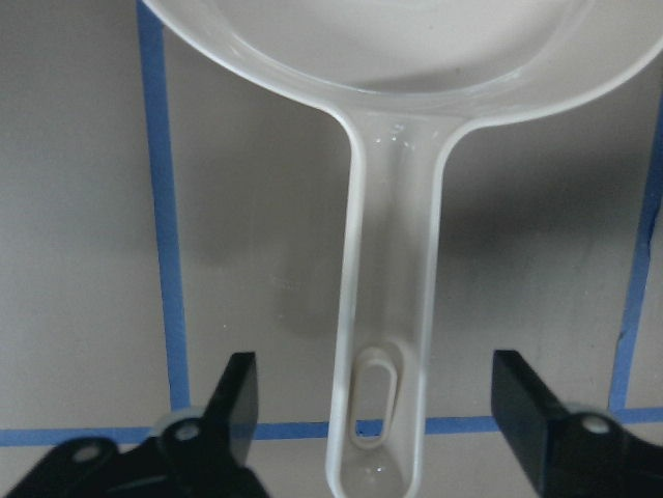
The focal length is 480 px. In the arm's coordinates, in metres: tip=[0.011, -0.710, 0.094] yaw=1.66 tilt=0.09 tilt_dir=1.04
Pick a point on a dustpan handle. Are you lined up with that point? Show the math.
Dustpan handle: at (388, 312)
Spot straight below the gripper: (362, 315)
Gap right in the picture ≈ 0.011 m
Gap up in the picture ≈ -0.001 m
Picture right, in the arm's axes = (cos(yaw), sin(yaw)) = (cos(1.66), sin(1.66)) = (-0.089, 0.996)
Picture up, in the arm's axes = (-sin(yaw), cos(yaw)) = (-0.996, -0.089)
Move = gap right × picture right + gap up × picture up = 0.011 × (-0.089, 0.996) + (-0.001) × (-0.996, -0.089) = (0.000, 0.011) m
New position = tip + move = (0.011, -0.710) + (0.000, 0.011) = (0.011, -0.699) m
Distance to move = √(0.000² + 0.011²) = 0.011 m
Lined up (within 0.02 m)? 0.011 < 0.02, so yes
